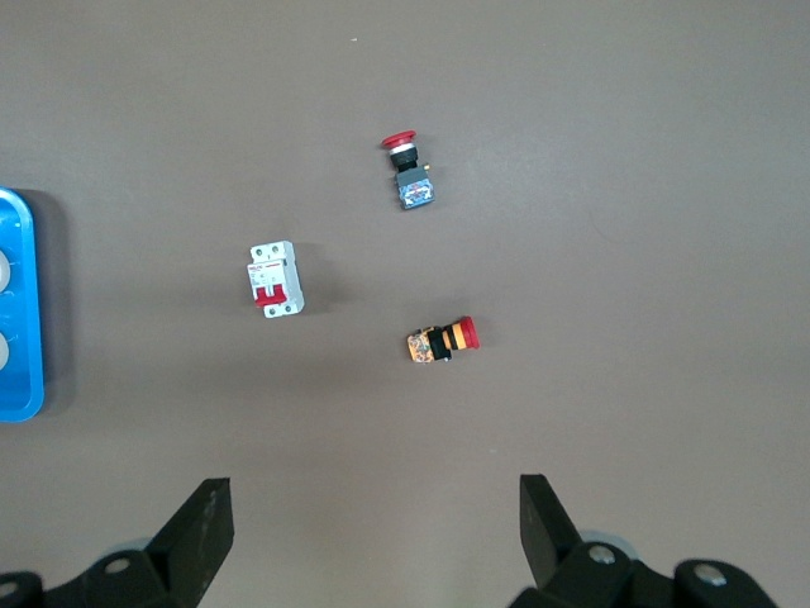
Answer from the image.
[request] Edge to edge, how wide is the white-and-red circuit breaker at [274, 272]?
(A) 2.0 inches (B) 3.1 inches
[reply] (A) 2.0 inches
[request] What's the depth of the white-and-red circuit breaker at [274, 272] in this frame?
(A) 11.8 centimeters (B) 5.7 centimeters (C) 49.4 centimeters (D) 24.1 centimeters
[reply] (C) 49.4 centimeters
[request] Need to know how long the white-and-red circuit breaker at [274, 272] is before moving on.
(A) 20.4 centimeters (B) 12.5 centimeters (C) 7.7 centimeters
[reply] (C) 7.7 centimeters
